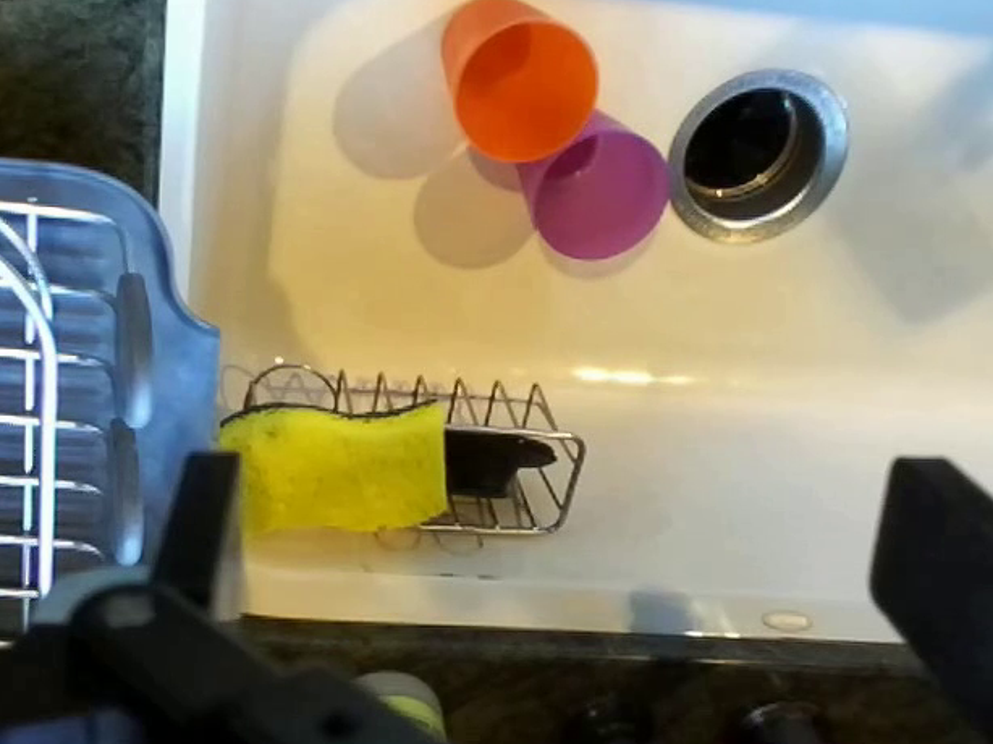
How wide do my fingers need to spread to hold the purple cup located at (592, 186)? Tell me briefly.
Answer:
About 3.0 inches, judging by the image.
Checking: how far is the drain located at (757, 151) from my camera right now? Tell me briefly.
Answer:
The camera is 27.8 inches from the drain located at (757, 151).
